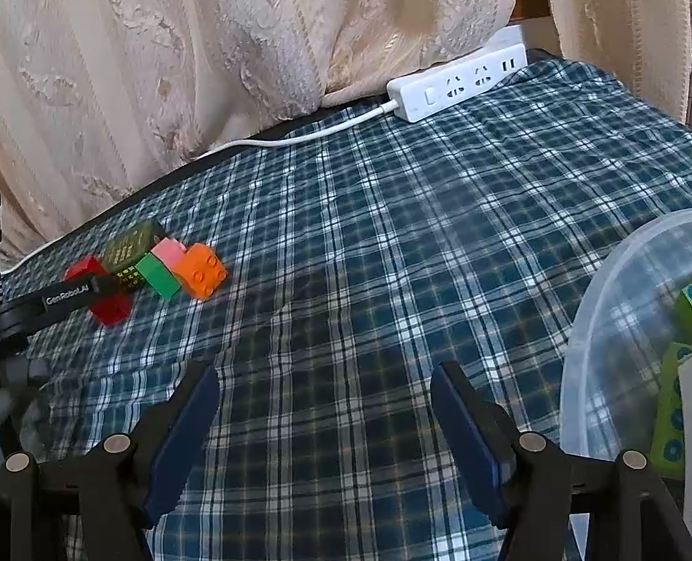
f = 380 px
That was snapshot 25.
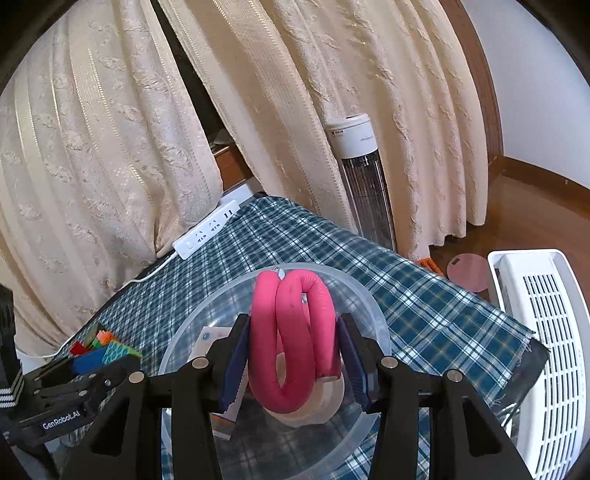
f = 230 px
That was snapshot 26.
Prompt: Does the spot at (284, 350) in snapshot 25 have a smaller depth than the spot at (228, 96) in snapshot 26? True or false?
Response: True.

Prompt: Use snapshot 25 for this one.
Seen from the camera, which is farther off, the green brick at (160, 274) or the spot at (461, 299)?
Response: green brick at (160, 274)

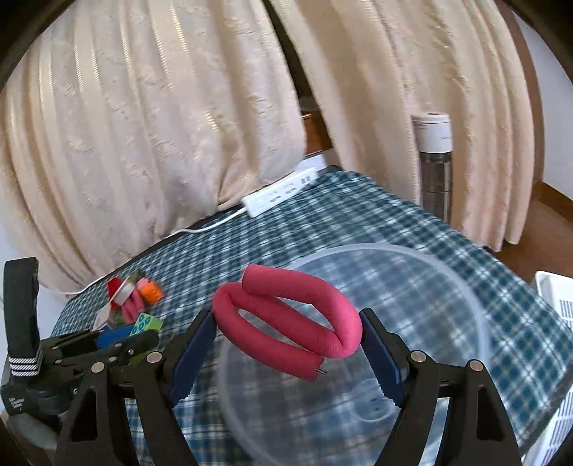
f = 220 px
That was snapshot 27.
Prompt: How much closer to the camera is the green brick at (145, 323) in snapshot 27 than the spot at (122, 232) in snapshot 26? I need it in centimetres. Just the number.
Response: 24

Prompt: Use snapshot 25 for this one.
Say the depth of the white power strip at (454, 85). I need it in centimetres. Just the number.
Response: 36

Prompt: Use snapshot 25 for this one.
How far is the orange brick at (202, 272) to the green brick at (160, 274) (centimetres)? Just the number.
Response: 5

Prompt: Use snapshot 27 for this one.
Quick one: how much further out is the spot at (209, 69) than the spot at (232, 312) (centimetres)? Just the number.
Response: 25

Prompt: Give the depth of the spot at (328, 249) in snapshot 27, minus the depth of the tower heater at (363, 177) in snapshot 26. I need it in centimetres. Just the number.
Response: -28

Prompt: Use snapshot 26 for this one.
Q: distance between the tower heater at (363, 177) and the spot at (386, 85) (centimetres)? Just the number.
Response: 34

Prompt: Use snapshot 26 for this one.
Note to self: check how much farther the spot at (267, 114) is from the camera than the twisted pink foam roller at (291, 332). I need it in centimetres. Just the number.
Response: 36

